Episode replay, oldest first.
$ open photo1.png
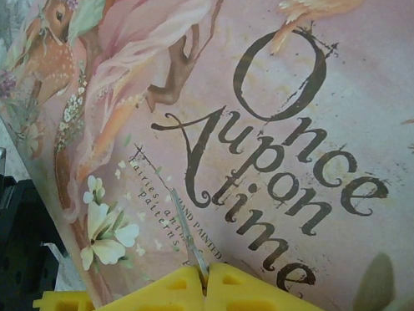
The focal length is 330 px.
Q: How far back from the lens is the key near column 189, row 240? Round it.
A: 10 centimetres
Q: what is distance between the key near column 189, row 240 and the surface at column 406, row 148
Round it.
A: 6 centimetres
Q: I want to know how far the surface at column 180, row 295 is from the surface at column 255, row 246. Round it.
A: 3 centimetres
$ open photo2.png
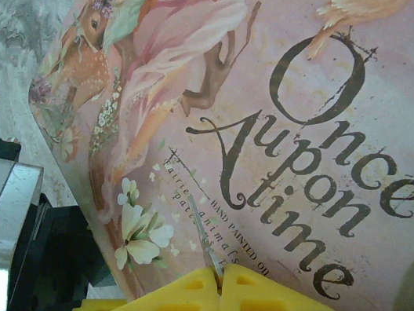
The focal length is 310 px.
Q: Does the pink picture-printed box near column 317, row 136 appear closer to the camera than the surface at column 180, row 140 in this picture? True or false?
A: true
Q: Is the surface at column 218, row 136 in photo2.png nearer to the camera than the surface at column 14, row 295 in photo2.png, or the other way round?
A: the surface at column 218, row 136 in photo2.png
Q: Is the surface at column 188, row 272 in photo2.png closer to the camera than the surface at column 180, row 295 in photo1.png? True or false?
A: false
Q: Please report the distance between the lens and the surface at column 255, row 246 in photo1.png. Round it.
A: 9 centimetres
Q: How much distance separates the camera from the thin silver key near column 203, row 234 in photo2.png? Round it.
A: 10 centimetres
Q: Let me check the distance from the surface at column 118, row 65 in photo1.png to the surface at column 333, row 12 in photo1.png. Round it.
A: 8 centimetres
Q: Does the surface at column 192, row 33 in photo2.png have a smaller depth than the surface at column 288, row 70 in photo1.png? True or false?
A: false
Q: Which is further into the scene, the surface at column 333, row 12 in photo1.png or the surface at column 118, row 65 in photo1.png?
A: the surface at column 118, row 65 in photo1.png
